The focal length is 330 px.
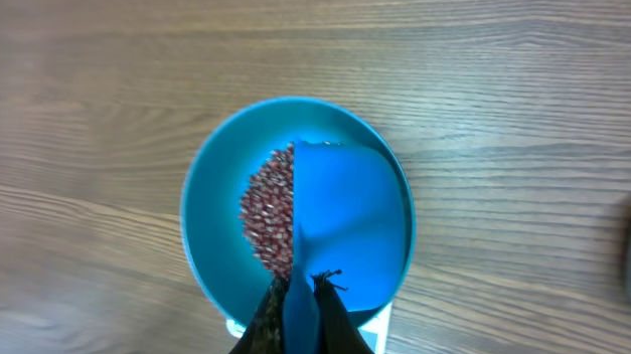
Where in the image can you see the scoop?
[349, 223]

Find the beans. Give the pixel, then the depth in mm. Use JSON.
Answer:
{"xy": [268, 212], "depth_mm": 274}

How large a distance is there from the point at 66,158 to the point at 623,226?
58.0 centimetres

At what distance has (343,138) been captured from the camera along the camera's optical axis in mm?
263

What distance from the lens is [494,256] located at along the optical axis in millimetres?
278

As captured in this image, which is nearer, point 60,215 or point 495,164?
point 495,164

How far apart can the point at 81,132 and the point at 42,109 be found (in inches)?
2.97

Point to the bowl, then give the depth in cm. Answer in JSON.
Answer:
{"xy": [208, 232], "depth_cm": 26.1}

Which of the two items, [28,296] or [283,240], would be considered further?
[28,296]

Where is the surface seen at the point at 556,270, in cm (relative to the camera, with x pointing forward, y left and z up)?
(26.6, -19.6, -7.6)

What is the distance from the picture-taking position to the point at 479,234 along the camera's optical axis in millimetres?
282

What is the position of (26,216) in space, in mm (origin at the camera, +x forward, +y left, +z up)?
(425, 384, -53)

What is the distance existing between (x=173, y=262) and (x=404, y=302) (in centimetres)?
24.9

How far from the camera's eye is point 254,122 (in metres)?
0.243

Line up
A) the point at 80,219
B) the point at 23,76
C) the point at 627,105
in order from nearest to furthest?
1. the point at 627,105
2. the point at 80,219
3. the point at 23,76

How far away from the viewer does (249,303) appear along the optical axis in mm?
249

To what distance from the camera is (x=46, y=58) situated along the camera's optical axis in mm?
420

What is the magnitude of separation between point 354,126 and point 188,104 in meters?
0.225

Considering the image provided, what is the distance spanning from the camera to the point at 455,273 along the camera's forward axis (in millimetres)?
286

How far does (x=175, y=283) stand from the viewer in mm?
361
